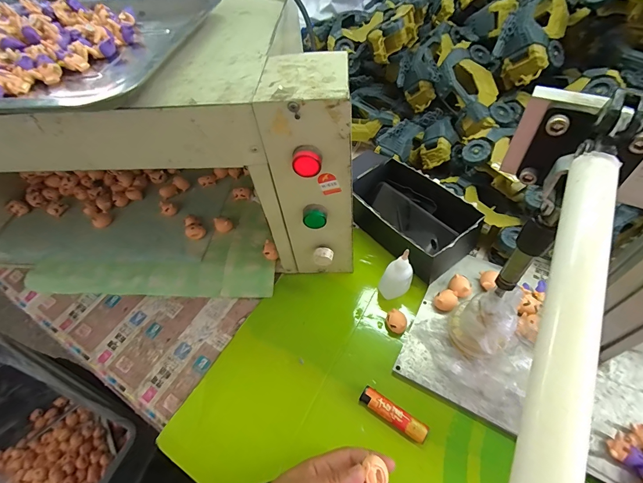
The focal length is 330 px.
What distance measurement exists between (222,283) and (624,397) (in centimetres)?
51.1

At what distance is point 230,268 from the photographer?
1.641ft

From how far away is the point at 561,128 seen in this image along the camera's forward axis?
0.634 feet

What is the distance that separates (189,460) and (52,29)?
510 millimetres

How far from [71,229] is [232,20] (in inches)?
18.57

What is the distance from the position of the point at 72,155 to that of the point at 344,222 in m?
0.302

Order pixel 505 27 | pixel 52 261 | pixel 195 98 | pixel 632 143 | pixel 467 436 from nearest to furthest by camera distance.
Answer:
pixel 632 143 → pixel 195 98 → pixel 467 436 → pixel 505 27 → pixel 52 261

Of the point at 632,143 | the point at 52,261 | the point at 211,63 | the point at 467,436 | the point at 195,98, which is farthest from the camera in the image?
the point at 52,261

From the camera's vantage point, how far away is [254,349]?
436 mm

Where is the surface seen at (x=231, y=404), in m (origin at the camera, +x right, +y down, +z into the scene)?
(-0.111, 0.199, 0.400)

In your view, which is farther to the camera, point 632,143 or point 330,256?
point 330,256

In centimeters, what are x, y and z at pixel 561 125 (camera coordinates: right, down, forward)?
(14.1, -6.8, 19.3)

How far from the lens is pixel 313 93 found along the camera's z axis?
0.896 feet

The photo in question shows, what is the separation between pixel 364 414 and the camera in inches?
14.96

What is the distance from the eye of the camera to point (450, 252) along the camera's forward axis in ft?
1.499

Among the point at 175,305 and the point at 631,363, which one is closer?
the point at 631,363

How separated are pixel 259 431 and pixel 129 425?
1.436ft

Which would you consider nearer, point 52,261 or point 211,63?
point 211,63

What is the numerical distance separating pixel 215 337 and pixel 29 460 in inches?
29.49

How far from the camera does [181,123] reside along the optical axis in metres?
0.294

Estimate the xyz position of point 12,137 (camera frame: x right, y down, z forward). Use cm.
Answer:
(-31.1, -10.4, 32.8)

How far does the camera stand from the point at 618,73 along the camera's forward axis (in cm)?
43.4

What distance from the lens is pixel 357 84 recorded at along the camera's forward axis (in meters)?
0.633
